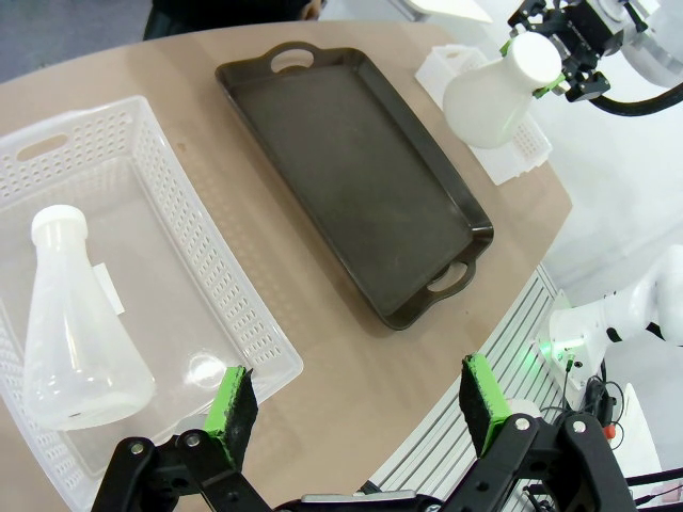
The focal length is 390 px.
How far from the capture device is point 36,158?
25.3cm

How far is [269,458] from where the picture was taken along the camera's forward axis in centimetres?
32.0

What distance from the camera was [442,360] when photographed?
465 millimetres

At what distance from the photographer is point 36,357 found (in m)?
0.19

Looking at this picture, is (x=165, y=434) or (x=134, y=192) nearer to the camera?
(x=165, y=434)

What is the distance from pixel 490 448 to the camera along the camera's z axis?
88mm

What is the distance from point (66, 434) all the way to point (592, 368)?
1.02 m

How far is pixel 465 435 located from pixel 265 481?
0.44 m

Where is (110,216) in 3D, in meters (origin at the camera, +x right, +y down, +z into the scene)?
(-0.219, -0.043, 0.320)

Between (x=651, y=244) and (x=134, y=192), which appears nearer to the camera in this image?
(x=134, y=192)

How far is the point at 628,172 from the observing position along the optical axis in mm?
1189

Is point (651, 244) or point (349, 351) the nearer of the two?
point (349, 351)

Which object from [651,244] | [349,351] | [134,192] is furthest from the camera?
[651,244]

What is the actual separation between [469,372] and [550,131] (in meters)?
1.56

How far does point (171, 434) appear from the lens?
0.28 m

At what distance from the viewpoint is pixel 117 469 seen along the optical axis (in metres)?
0.08

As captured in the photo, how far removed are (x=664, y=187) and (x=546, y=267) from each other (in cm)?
67.9

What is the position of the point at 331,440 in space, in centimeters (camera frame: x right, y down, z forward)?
(-1.0, 17.7, 35.6)

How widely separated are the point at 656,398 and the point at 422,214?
1769mm

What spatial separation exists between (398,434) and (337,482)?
9.1cm

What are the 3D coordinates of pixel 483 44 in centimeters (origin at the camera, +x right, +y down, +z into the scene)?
(59.7, -90.7, 136.3)

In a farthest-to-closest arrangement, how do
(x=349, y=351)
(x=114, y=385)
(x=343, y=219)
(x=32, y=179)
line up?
1. (x=343, y=219)
2. (x=349, y=351)
3. (x=32, y=179)
4. (x=114, y=385)

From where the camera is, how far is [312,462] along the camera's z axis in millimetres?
338
